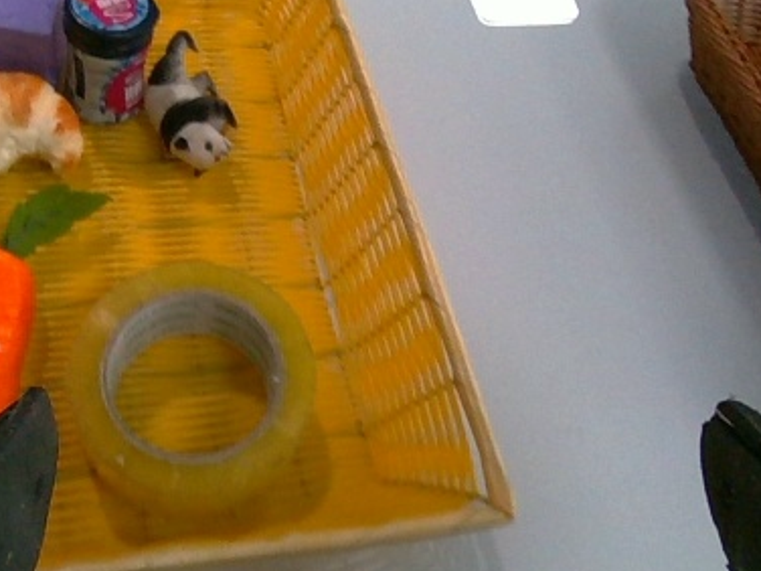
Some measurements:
**Question:** Does the TCP fall short of the tape at pixel (181, 298) after 0.2 m along its heading?
**Answer:** Yes

**Question:** Relative to my gripper, is the tape at pixel (181, 298) on the left or the right?
**Answer:** The tape at pixel (181, 298)? left.

